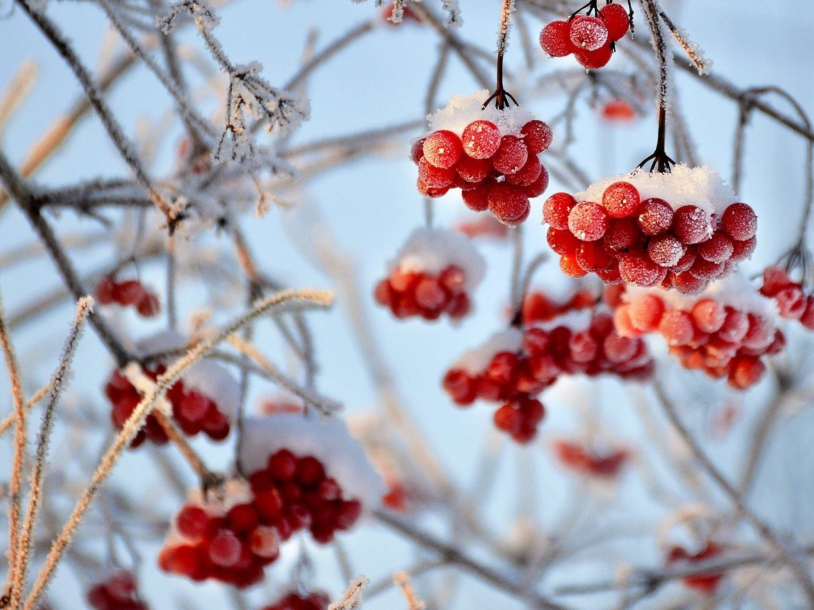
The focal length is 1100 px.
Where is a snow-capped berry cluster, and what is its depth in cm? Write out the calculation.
Location: (273, 501)
Opposite edges: (170, 572), (357, 442)
Span in the image = √((357 − 170)² + (572 − 442)²) = 228 px
Physical span ≈ 6.2 cm
Distance from the camera = focal length × physical span ÷ span in the image = 1100 × 6.2 ÷ 228 = 29.9 cm
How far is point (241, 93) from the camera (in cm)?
23.5
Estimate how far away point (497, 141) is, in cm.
22.1
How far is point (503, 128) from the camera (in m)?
0.224
